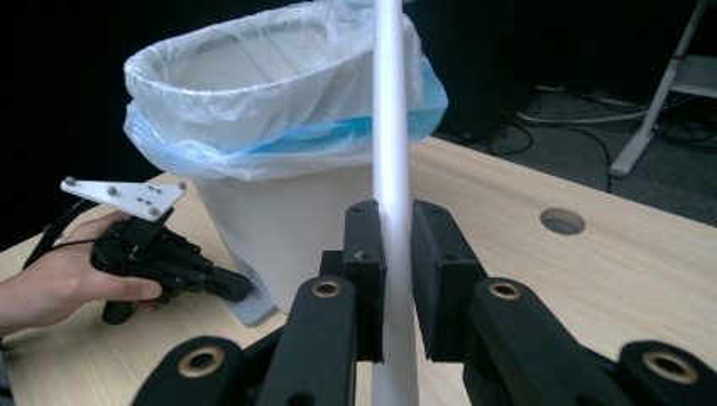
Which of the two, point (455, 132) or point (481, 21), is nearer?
point (481, 21)

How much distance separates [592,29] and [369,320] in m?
2.413

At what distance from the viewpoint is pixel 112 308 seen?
370 mm

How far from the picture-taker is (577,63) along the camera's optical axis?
2054mm

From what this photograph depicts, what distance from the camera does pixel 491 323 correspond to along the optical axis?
6.2 cm

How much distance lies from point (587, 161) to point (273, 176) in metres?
1.808

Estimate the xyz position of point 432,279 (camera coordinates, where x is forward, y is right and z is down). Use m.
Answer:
(0.078, 0.016, 0.016)

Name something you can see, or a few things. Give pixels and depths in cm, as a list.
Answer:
- stick (393, 153): 12.2 cm

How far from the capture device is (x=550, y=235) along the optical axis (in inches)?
16.59

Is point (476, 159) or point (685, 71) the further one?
point (685, 71)

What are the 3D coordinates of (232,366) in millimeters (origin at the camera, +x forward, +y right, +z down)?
(54, -19, 24)

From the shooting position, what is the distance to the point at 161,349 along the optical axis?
35.7 centimetres

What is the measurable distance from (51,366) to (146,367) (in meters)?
0.100

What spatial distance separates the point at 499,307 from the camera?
0.064 metres

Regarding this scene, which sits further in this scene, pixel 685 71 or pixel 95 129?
pixel 685 71

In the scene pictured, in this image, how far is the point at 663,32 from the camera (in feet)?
5.775

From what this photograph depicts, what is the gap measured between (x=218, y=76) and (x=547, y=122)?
6.475ft

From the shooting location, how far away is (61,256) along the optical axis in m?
0.315
